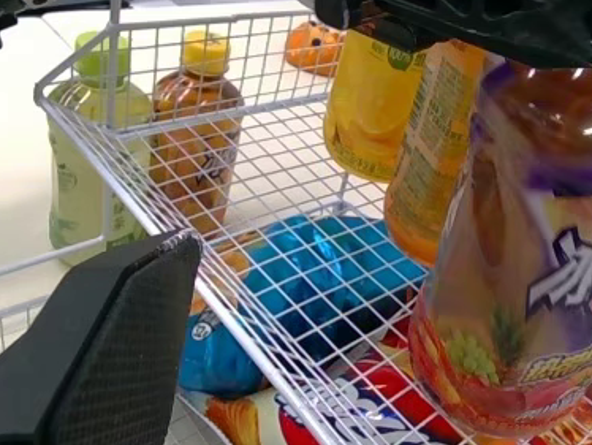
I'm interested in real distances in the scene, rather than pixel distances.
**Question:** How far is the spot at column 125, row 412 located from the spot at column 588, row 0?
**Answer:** 88 millimetres

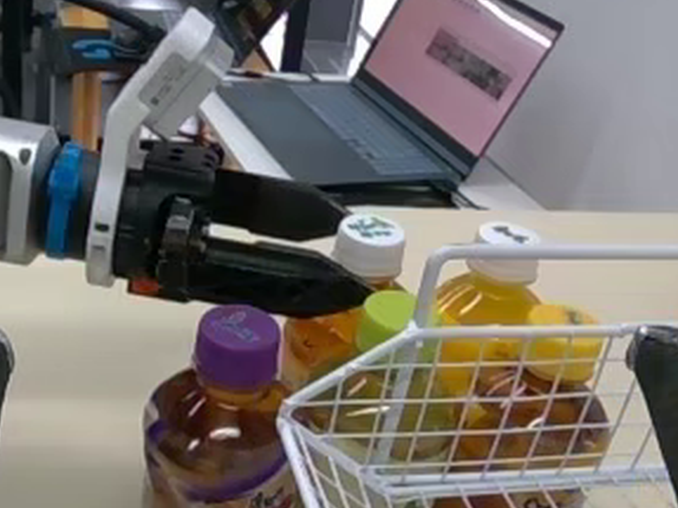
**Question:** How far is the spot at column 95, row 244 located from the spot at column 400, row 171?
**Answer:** 789 millimetres

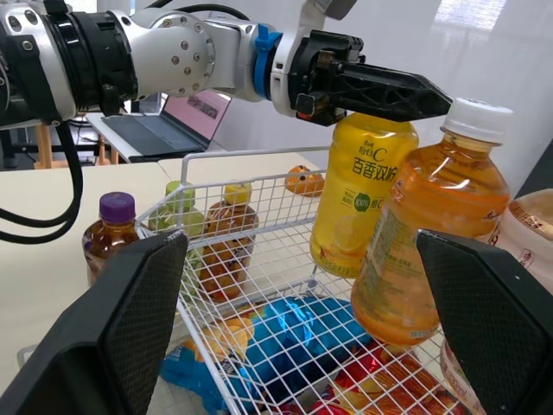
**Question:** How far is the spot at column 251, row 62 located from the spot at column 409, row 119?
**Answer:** 124 millimetres

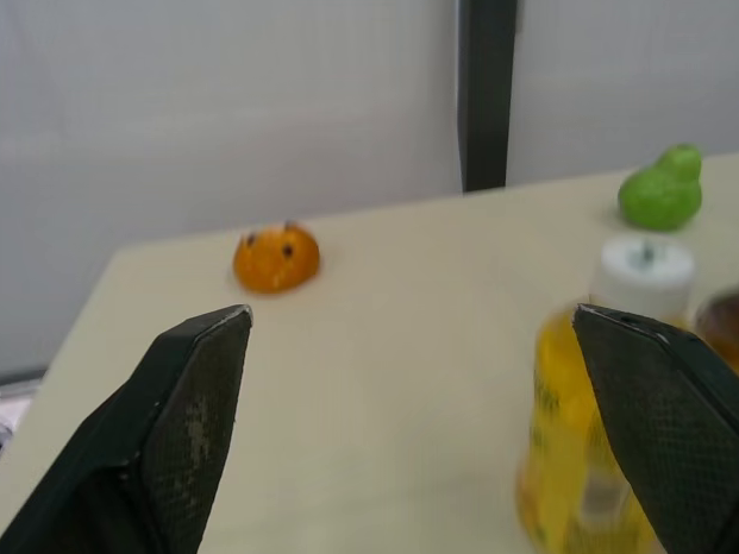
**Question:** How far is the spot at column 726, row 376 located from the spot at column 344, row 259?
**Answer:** 425 millimetres

